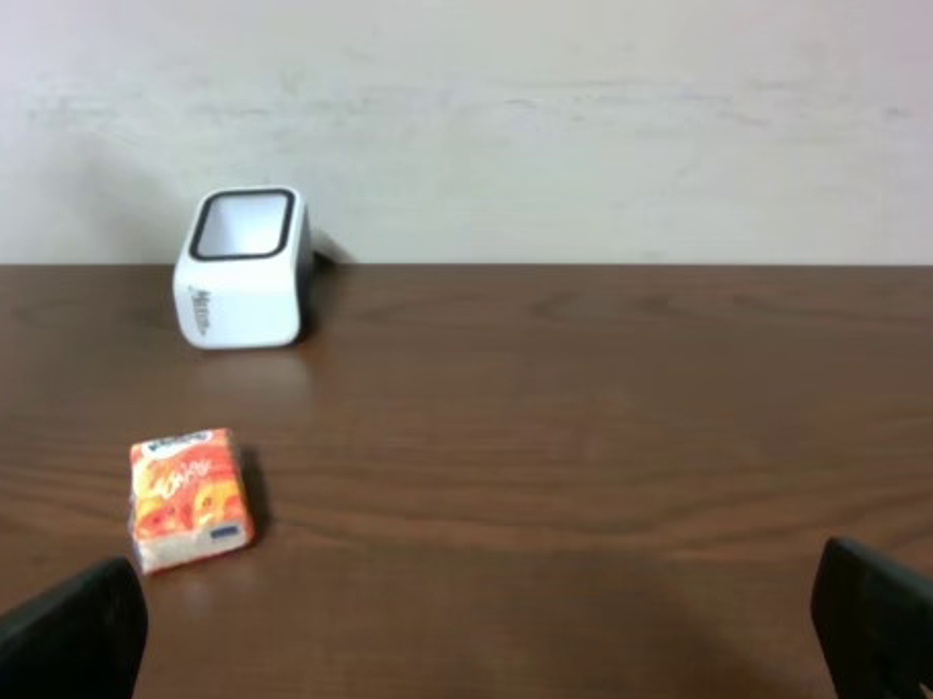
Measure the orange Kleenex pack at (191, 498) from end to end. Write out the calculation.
Real size ≈ 5.1 cm
Edge pixels: (133, 510), (244, 488)
Apparent size = sqrt((244 - 133)^2 + (510 - 488)^2) = 113 px
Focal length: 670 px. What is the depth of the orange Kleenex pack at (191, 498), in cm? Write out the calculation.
Depth = focal length * real size / apparent size = 670 * 5.1 / 113 = 30.2 cm
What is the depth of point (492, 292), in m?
0.56
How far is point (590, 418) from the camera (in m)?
0.41
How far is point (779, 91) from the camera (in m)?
0.51
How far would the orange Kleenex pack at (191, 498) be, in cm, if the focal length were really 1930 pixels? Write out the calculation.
Depth = focal length * real size / apparent size = 1930 * 5.1 / 113 = 87.1 cm
